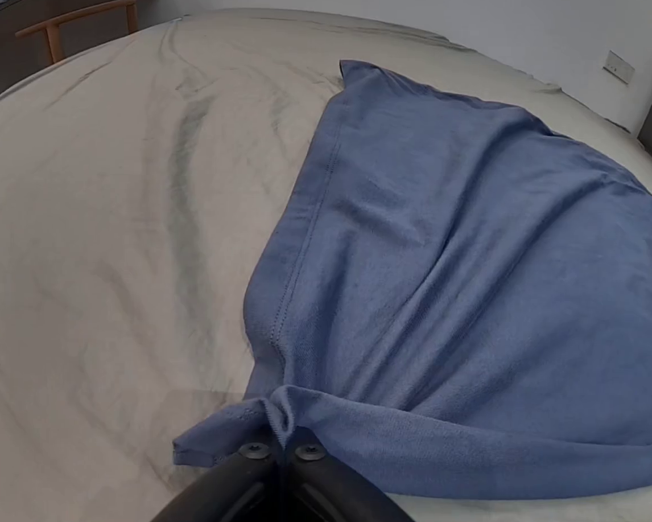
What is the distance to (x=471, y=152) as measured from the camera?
10.97 inches

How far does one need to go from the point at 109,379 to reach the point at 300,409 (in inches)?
3.31

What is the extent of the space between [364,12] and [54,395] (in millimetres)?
1420

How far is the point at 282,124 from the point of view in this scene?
27.2 centimetres

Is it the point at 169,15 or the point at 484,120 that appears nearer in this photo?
the point at 484,120

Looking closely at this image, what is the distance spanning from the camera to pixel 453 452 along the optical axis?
0.361ft

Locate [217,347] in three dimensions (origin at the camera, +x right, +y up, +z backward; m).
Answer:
(-0.048, -0.038, -0.134)

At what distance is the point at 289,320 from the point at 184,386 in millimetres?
55

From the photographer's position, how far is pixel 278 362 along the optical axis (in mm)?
132

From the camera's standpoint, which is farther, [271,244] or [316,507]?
[271,244]

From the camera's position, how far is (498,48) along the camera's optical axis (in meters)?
1.02

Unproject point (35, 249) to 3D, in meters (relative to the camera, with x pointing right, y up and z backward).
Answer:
(-0.176, 0.011, -0.144)

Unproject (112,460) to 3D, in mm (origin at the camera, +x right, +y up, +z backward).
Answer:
(-82, -78, -92)

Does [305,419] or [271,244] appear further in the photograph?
[271,244]

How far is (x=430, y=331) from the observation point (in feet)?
0.50

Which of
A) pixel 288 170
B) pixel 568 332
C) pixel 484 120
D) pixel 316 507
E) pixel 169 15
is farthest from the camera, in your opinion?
pixel 169 15

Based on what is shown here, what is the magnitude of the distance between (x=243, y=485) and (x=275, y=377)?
0.06 meters

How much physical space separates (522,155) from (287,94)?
0.883ft

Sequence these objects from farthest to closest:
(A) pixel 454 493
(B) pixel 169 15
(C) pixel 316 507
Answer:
1. (B) pixel 169 15
2. (A) pixel 454 493
3. (C) pixel 316 507

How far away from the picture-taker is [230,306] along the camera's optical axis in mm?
148

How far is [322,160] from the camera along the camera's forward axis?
0.24 metres

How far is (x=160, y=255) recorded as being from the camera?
0.16 meters

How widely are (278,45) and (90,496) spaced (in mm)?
665
